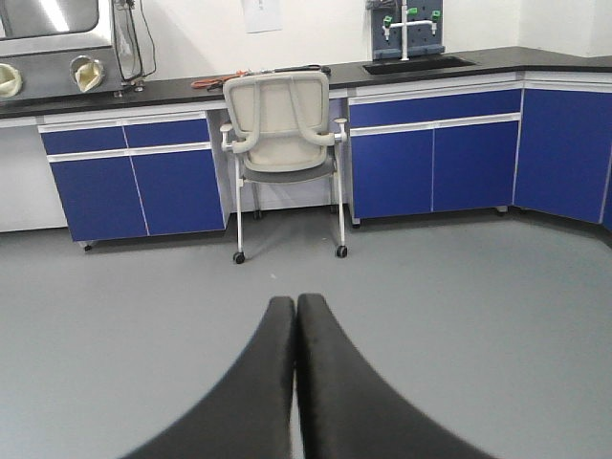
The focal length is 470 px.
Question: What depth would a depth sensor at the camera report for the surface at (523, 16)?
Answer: 2.55 m

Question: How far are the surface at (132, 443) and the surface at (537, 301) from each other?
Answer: 1.43 m

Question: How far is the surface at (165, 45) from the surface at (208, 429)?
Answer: 2.88 m

